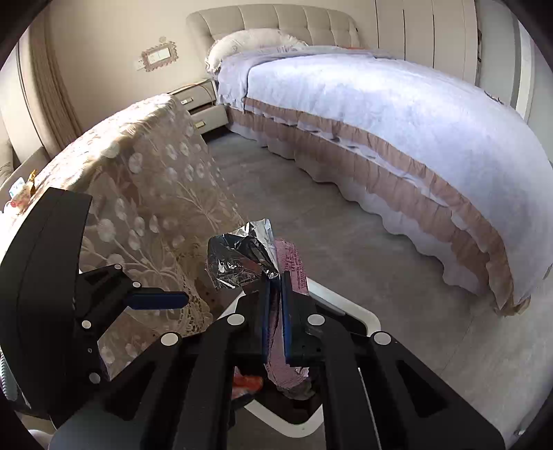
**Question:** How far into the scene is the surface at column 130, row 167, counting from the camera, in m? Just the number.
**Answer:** 0.188

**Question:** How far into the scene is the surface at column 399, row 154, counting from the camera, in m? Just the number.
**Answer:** 0.465

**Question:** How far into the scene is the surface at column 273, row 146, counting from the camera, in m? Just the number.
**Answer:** 1.065

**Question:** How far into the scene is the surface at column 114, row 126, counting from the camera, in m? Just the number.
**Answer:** 0.264

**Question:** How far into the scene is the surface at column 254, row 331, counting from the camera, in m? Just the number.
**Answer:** 0.072

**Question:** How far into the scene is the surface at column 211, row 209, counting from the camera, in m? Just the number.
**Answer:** 0.318

